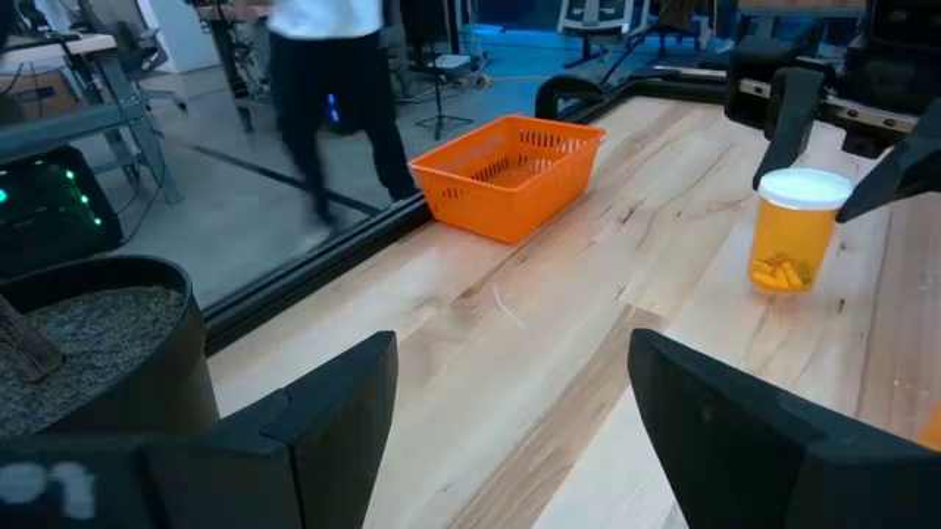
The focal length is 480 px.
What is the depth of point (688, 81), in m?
0.697
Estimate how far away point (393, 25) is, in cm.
340.3
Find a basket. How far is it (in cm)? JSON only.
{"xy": [531, 184], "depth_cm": 36.8}
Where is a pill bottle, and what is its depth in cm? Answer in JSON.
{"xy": [804, 193], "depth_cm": 26.9}
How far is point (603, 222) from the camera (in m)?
0.410
